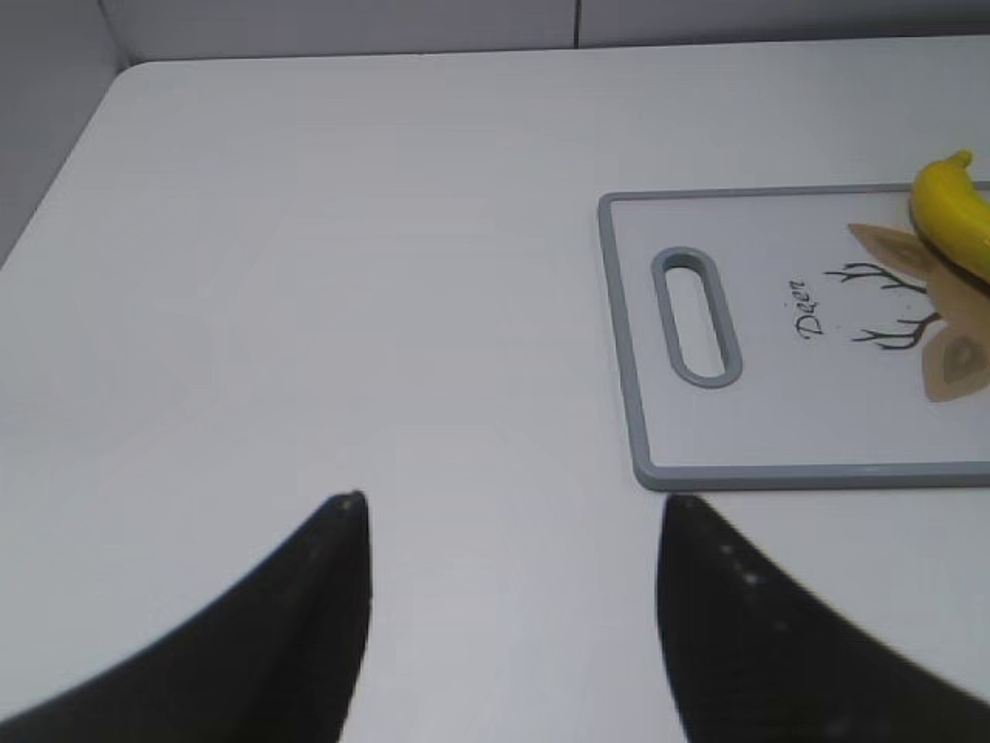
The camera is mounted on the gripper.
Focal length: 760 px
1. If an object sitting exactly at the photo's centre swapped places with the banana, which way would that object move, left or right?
right
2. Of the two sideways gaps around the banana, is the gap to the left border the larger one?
yes
